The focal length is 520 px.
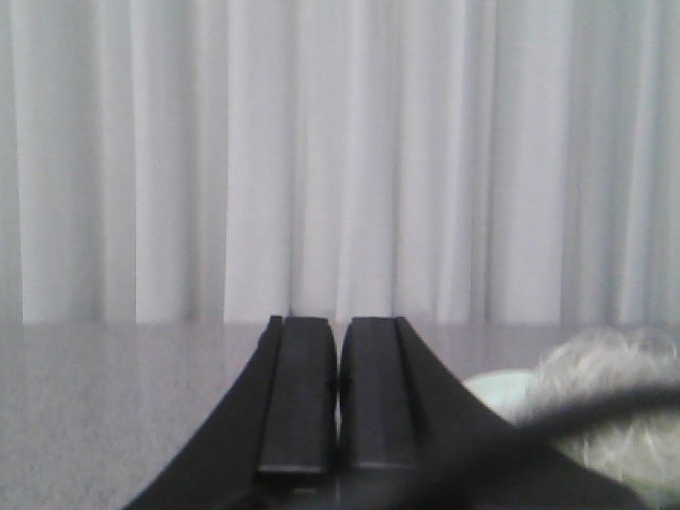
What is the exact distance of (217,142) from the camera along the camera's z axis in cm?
74.6

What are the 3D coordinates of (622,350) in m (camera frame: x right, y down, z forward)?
(0.204, 0.068, 0.385)

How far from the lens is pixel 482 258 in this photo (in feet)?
2.60

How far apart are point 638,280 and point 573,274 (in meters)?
0.09

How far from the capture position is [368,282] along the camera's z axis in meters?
0.76

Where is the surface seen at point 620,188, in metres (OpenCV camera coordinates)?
(0.404, -0.096, 0.759)

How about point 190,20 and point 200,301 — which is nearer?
point 190,20

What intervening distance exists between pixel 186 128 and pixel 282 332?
69.4 cm

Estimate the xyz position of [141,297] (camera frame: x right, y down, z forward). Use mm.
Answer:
(-284, 61, 757)

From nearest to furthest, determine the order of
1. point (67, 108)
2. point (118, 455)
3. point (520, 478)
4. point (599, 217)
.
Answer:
point (520, 478) < point (118, 455) < point (67, 108) < point (599, 217)

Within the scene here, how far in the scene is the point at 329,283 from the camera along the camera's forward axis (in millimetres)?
781

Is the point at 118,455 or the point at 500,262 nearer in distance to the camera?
the point at 118,455

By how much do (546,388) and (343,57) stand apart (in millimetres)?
523

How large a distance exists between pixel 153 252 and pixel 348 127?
32.7 cm

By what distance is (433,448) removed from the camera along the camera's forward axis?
2.89 inches

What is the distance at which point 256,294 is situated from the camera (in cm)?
75.9

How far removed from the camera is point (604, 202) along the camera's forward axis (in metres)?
0.77

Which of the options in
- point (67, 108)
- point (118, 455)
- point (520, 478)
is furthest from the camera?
point (67, 108)

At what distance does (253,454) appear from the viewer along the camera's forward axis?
73mm

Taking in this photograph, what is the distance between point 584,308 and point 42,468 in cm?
71.0

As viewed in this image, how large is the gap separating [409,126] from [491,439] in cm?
69.8

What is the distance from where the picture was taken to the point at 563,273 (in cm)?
77.7
